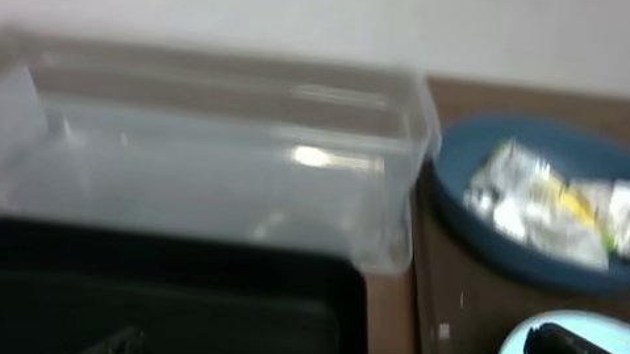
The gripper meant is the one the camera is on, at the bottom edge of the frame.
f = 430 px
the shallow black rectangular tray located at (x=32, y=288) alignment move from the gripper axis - left: 0.186 metres / down: 0.092 metres
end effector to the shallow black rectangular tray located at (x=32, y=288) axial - 0.136 metres
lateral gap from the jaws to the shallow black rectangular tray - left: 0.186 metres
